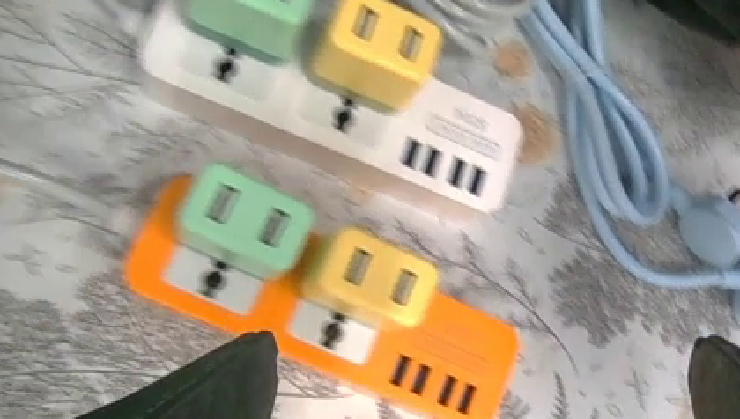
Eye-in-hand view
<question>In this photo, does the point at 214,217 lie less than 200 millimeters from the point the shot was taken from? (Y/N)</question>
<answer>N</answer>
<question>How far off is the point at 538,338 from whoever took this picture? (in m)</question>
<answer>about 0.357 meters</answer>
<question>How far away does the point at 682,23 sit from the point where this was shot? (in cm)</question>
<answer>about 38.0 centimeters</answer>
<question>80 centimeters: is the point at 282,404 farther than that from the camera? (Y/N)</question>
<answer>N</answer>
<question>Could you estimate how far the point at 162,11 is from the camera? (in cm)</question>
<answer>about 31.2 centimeters</answer>
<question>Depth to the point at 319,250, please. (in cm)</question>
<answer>about 28.0 centimeters</answer>
